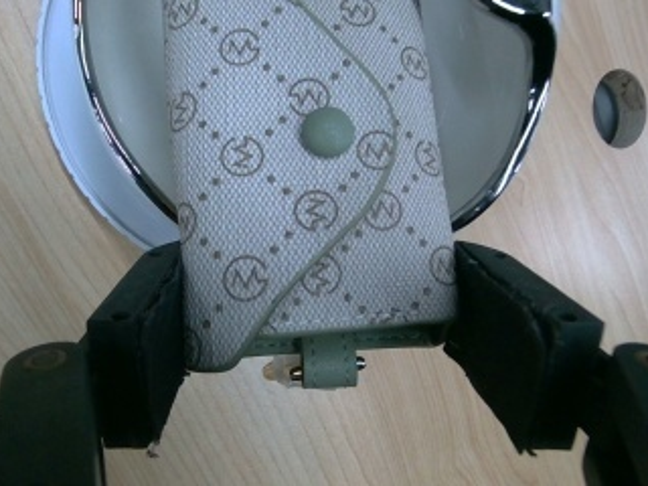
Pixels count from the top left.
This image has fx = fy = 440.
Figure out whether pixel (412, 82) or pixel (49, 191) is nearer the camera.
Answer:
It looks like pixel (412, 82) is nearer.
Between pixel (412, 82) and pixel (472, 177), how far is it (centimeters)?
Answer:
approx 4.5 centimetres
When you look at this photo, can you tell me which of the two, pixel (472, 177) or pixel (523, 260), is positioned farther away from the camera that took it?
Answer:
My answer is pixel (523, 260).
